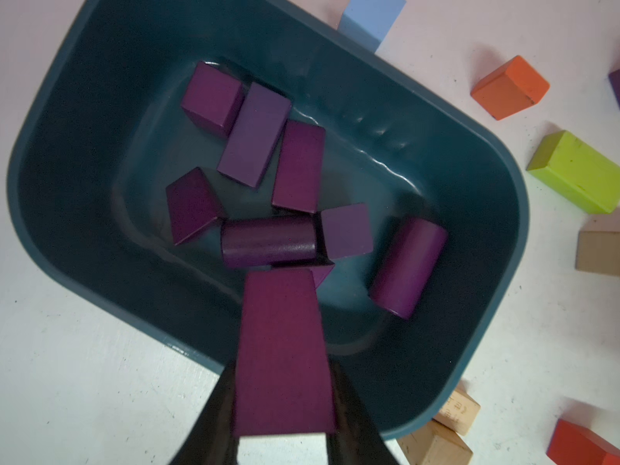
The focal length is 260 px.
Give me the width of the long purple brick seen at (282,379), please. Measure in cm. 2.9
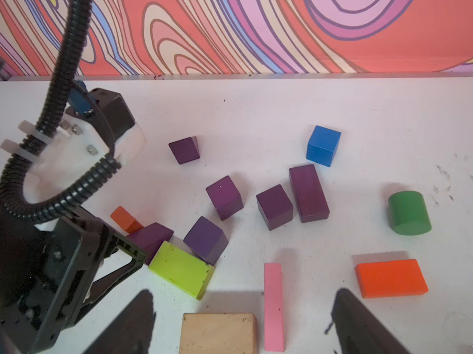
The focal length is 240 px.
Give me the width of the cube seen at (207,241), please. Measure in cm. 3.9
